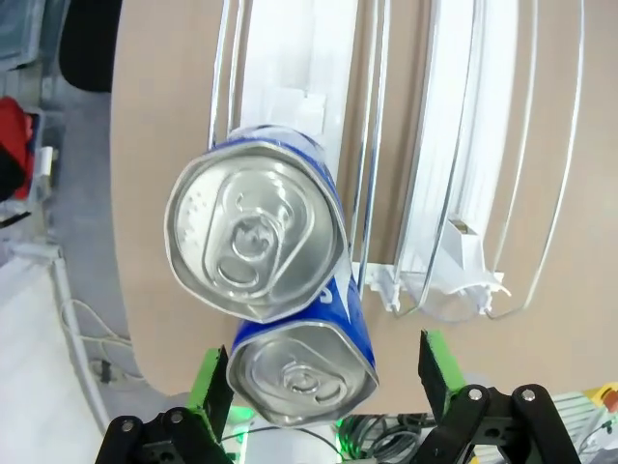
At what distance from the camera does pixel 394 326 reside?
279 mm

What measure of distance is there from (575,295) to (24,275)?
5.469ft

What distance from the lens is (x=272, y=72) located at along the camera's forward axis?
0.202 m

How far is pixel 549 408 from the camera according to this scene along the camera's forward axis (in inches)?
3.02

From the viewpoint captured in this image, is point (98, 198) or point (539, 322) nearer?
point (539, 322)

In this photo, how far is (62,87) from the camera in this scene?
3.259 ft

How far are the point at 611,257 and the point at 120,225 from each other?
1.485ft

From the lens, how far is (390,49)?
0.659 feet

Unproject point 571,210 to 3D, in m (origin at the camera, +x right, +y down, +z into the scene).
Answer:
(0.224, -0.024, 0.242)

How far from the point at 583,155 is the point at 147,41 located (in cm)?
34.8

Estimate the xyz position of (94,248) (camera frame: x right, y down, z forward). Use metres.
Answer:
(-0.857, 0.043, 1.212)

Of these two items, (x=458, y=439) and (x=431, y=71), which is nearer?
(x=458, y=439)

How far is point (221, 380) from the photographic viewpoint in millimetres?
125

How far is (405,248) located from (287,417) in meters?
0.154

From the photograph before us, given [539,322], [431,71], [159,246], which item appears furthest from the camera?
[539,322]

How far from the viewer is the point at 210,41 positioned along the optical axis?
19.8cm

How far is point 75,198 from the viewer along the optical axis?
3.743ft

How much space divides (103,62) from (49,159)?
0.599 m

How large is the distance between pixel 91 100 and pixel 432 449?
1.361 m

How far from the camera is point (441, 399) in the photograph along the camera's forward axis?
10.3cm

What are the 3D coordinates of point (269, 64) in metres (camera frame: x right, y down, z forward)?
(-0.025, -0.109, 0.200)

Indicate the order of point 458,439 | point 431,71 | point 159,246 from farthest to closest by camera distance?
point 159,246 > point 431,71 > point 458,439

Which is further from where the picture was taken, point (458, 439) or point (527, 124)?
point (527, 124)
